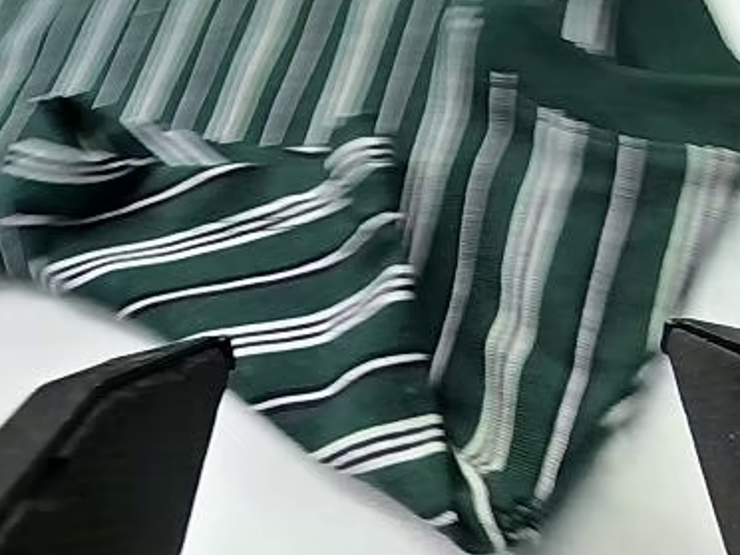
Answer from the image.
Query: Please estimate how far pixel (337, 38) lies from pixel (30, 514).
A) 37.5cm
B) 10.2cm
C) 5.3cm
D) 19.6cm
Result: D)
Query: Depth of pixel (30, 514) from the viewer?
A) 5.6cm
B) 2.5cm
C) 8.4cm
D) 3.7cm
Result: A)
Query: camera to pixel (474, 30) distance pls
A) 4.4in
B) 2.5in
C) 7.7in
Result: C)
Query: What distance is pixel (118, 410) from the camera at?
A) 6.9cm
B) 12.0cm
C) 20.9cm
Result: A)
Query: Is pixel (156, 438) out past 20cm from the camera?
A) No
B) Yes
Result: A)
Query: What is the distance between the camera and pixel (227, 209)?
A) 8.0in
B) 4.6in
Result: A)
